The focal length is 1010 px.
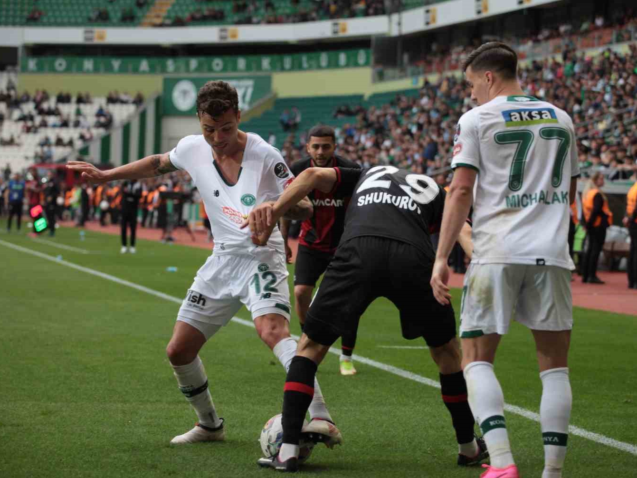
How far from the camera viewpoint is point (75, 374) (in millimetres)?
8304

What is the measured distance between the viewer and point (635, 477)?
17.3 feet

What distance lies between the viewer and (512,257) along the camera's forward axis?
181 inches

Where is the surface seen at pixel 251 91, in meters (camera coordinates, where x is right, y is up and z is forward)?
(-4.01, 8.77, 60.03)

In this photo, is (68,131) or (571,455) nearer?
(571,455)

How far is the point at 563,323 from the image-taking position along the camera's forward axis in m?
4.67

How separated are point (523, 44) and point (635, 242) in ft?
84.5

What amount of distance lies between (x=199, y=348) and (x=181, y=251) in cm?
2236

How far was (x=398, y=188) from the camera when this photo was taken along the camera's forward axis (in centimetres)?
557

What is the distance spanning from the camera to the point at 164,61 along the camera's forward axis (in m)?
63.5

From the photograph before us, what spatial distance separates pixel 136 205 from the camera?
26160mm

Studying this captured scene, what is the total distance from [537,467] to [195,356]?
6.76 ft

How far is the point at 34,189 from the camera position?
37862 millimetres

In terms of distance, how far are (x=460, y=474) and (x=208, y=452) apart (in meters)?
1.44

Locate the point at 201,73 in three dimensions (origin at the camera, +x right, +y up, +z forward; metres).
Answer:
(-7.15, 10.09, 61.78)

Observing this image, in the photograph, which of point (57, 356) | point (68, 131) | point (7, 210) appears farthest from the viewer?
point (68, 131)

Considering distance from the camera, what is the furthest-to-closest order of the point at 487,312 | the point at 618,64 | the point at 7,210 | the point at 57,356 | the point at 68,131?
the point at 68,131 > the point at 7,210 > the point at 618,64 > the point at 57,356 > the point at 487,312

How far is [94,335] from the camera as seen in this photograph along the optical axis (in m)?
10.8

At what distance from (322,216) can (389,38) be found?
47559 mm

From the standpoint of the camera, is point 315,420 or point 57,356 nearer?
point 315,420

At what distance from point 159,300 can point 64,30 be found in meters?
53.2

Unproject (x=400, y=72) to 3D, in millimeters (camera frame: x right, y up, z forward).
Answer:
(4170, 8449, 51166)

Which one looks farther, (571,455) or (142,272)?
(142,272)
